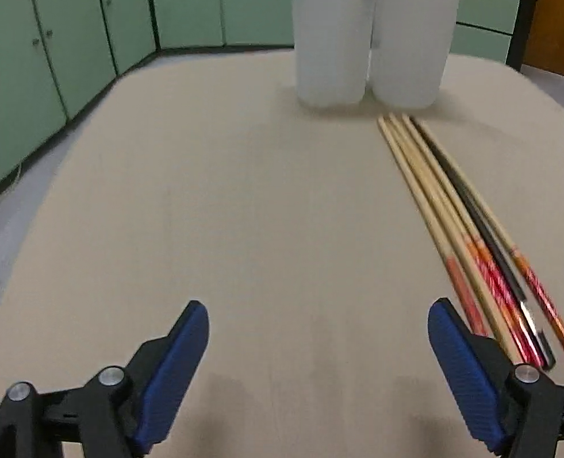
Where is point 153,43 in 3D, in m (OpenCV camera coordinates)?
(-0.815, -1.109, 1.842)

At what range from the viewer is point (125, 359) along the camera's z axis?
15.6 centimetres

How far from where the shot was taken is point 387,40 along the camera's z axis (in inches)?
10.26

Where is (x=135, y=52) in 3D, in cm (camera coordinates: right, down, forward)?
(-85.9, -98.4, 170.1)

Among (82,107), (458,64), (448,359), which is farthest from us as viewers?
(82,107)

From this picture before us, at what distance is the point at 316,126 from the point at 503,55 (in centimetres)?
175.2

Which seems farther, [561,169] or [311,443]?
[561,169]

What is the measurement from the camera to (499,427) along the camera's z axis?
0.058 meters

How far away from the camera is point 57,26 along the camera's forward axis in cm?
108.1

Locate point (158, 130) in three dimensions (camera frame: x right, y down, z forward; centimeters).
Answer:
(-11.5, -8.9, 30.1)

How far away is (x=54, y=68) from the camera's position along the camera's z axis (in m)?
1.153

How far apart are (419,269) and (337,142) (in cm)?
13.0

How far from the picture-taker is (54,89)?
119.3 centimetres

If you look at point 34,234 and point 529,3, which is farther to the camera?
point 529,3

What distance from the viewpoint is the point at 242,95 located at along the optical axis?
0.336 metres

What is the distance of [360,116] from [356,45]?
0.065 metres

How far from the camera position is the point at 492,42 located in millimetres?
1365

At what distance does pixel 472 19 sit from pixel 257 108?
165.2 cm

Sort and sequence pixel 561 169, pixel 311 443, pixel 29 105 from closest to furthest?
pixel 311 443 → pixel 561 169 → pixel 29 105

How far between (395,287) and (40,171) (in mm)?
1467

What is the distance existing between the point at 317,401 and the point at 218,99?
293 millimetres

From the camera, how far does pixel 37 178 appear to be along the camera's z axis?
1.142 m

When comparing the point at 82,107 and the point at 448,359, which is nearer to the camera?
the point at 448,359
